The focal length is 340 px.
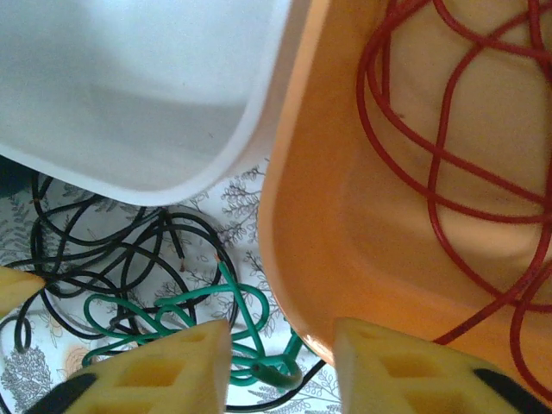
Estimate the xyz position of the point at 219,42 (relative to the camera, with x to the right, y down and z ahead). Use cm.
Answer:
(-3.1, -8.7, 17.7)

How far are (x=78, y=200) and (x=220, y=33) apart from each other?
0.14m

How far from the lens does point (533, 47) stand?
131 millimetres

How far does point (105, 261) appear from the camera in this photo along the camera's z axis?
0.22 metres

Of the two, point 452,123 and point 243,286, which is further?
point 243,286

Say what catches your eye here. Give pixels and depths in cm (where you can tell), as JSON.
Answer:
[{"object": "orange tray", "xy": [345, 198], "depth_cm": 16.1}, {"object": "green cable", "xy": [259, 345]}, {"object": "red cable", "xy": [443, 128]}]

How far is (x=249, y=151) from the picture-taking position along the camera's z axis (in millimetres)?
115

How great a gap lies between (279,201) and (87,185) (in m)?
0.08

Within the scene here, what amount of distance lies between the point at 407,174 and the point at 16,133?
0.18 m

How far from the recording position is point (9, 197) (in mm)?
242

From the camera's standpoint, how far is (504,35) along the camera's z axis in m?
0.13

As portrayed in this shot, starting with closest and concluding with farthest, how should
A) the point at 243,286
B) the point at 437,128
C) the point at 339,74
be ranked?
the point at 339,74, the point at 437,128, the point at 243,286

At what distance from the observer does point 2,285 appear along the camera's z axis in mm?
126

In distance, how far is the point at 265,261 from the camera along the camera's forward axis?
11.0cm

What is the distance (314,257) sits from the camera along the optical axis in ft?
0.44

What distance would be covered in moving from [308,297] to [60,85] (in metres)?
0.19

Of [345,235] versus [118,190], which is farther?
[345,235]

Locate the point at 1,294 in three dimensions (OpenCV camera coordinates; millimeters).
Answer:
(-107, 34, 129)
